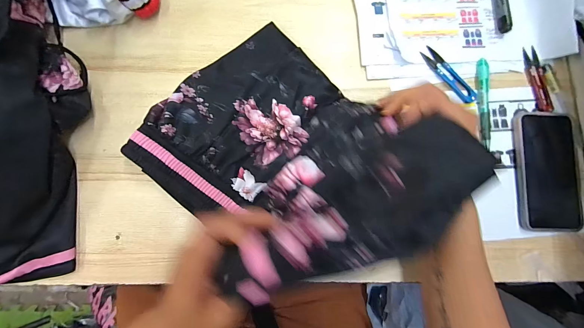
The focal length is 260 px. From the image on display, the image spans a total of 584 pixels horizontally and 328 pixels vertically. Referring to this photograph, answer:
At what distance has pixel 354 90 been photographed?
1.231 feet

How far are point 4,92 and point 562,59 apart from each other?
2.356ft

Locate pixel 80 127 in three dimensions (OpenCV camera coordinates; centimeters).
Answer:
(-28.0, -4.9, 35.1)

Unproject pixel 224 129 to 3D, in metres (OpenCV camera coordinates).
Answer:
(-0.085, -0.043, 0.335)

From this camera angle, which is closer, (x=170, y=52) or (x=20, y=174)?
(x=20, y=174)

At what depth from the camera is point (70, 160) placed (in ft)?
1.09

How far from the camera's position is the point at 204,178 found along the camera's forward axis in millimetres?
334

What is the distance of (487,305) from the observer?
0.28m

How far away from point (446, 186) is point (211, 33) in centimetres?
35.5

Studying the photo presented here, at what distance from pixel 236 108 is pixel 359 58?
0.634 feet

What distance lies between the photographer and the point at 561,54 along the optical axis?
378 mm

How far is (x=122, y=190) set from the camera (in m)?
0.35

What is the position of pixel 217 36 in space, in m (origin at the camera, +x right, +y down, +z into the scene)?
(-0.106, -0.182, 0.378)

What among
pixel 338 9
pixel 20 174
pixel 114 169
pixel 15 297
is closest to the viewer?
pixel 20 174

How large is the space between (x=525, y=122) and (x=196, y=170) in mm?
517

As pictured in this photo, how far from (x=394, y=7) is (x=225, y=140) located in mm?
313

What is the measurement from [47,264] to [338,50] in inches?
18.55

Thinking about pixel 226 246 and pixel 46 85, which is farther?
pixel 46 85

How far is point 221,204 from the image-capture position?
0.33 metres

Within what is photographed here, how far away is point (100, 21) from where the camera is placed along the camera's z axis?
0.35 m

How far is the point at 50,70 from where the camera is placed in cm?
32.0

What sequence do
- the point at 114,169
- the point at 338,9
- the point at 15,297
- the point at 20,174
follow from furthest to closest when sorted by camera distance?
1. the point at 15,297
2. the point at 338,9
3. the point at 114,169
4. the point at 20,174
